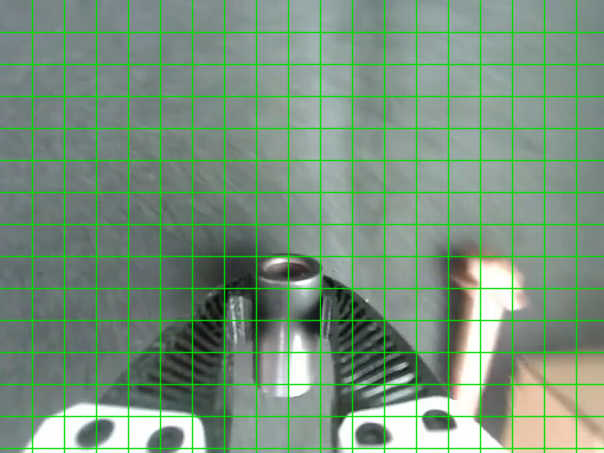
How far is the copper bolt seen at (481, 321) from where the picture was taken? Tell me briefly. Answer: 17.7 cm from the camera.
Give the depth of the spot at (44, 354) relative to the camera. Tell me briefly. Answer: Depth: 14.4 cm.
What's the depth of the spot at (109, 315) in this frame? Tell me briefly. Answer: Looks like 14.5 cm.
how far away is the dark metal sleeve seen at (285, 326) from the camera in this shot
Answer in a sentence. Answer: The dark metal sleeve seen at (285, 326) sits about 12.1 cm away.
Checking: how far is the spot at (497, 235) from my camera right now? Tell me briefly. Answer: Somewhere near 16.7 cm.
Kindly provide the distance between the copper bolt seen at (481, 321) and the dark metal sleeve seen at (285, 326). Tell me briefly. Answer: ~9.7 cm
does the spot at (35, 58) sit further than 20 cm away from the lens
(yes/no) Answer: No.
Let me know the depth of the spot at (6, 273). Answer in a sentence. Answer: It's roughly 13.4 cm from the lens.
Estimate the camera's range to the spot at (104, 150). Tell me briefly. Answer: 12.9 cm, roughly.
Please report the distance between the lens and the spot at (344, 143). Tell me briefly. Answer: 14.3 cm.
